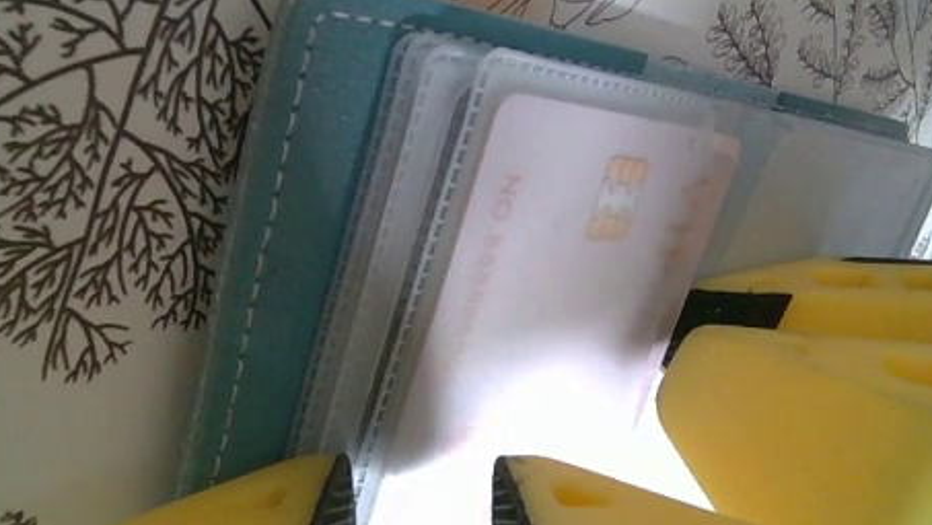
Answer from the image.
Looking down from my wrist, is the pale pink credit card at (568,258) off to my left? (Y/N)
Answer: N
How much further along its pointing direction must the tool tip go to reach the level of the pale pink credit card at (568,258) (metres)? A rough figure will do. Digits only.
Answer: 0.02
